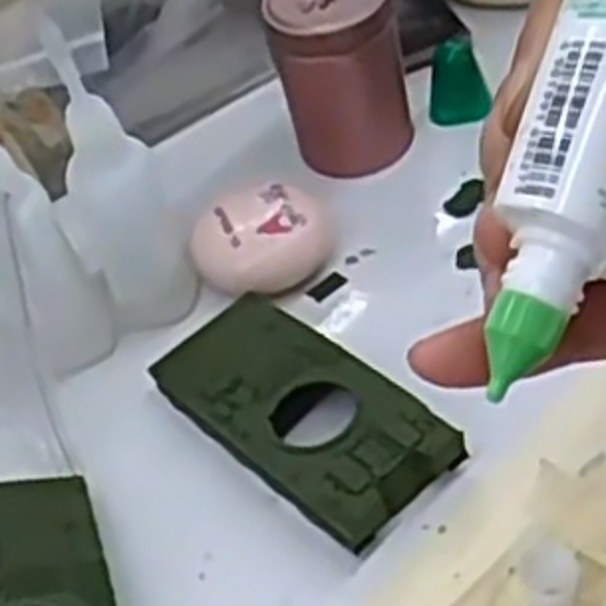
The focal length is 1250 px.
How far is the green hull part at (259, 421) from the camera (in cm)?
38.8
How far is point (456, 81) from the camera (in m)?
0.468
